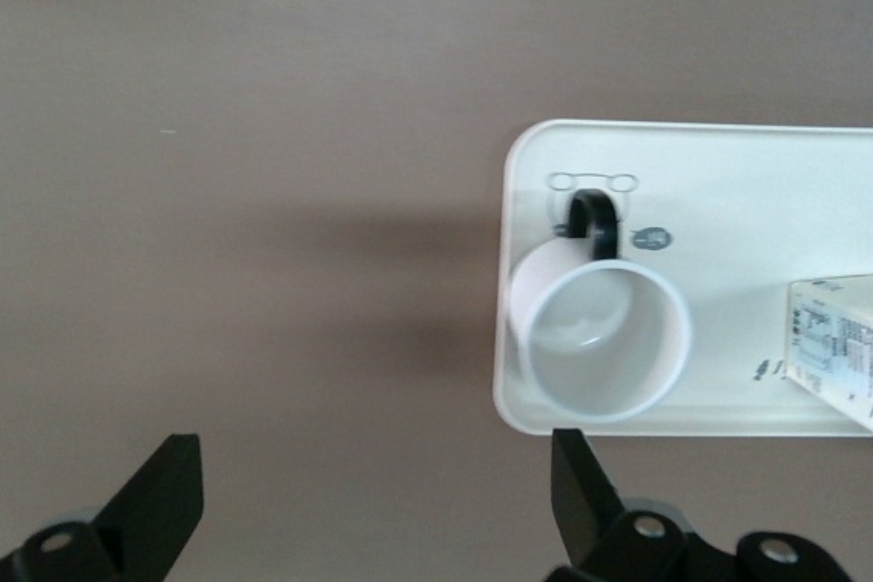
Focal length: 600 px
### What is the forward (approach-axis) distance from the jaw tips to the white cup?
25.0 centimeters

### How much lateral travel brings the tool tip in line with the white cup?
right by 13.9 centimeters

